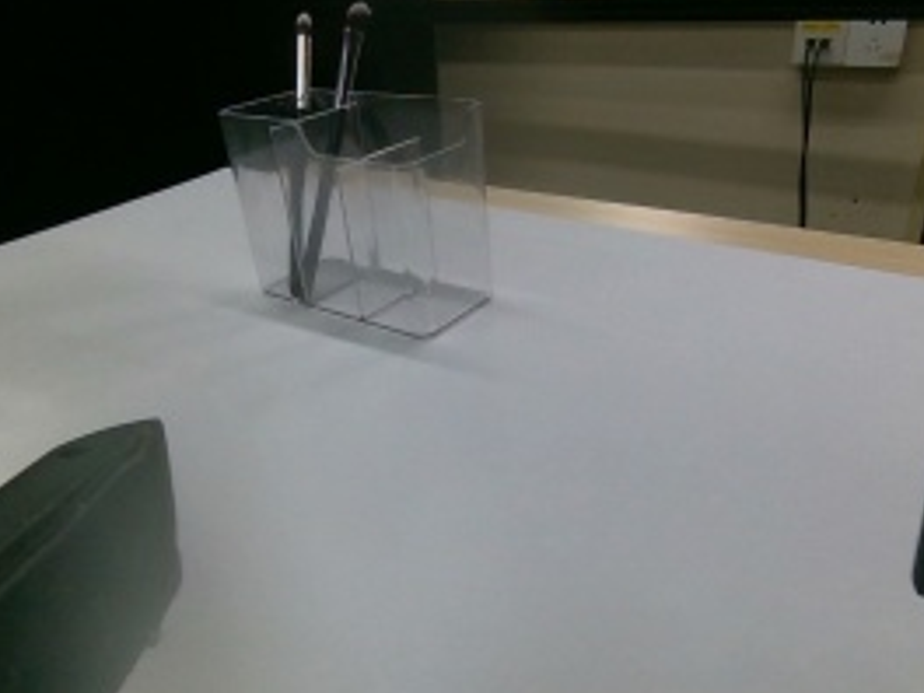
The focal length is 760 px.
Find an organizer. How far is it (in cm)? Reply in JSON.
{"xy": [358, 176], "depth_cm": 33.9}
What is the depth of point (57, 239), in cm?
55.5
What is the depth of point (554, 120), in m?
1.618
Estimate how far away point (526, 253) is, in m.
0.451
